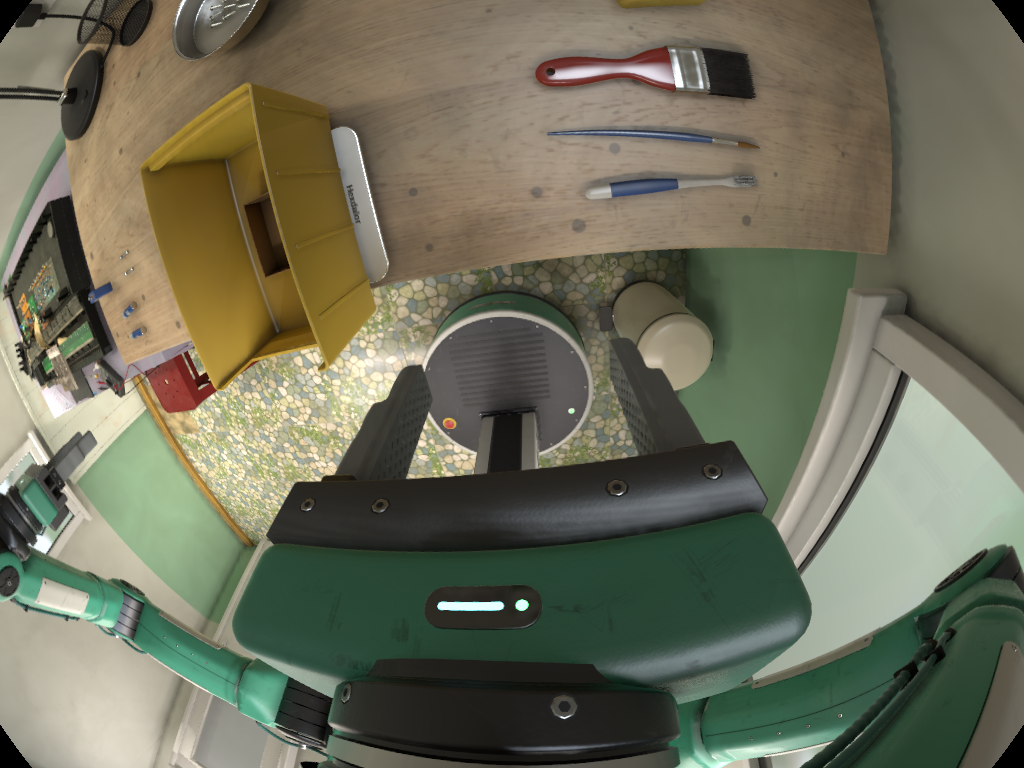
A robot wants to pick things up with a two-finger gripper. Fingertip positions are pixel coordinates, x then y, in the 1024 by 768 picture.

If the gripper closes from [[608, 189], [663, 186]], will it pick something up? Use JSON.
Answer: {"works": false, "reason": "too_narrow"}

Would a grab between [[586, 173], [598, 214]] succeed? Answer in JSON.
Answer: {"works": false, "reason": "off_balance"}

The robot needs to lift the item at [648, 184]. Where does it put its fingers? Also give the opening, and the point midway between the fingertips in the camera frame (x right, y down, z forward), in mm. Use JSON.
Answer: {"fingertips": [[671, 166], [675, 200]], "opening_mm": 35, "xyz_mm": [159, -198, 305]}

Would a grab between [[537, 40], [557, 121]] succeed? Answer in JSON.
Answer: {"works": false, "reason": "off_balance"}

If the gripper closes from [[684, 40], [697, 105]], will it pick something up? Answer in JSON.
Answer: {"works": true}

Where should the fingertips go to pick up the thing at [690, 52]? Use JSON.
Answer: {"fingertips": [[644, 41], [657, 101]]}

